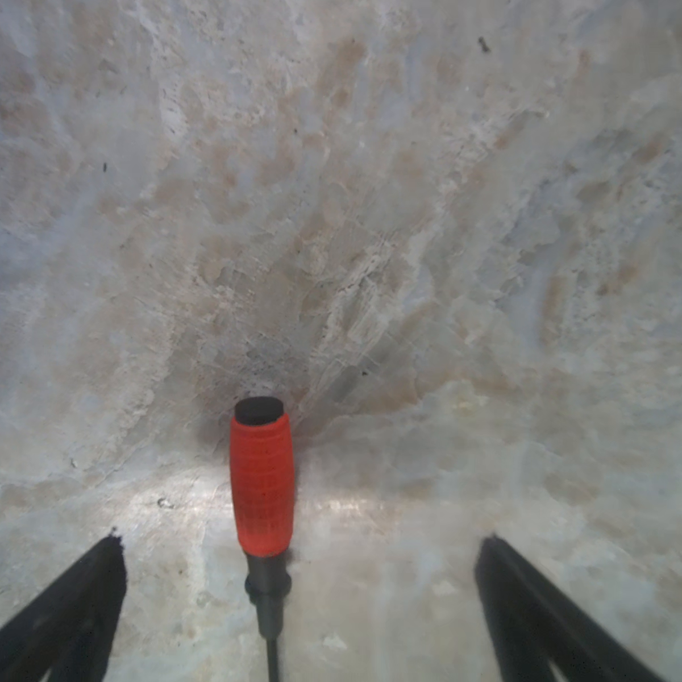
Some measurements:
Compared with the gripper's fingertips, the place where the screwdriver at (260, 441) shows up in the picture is higher.
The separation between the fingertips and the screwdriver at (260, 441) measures 3 cm.
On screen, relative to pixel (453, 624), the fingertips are higher.
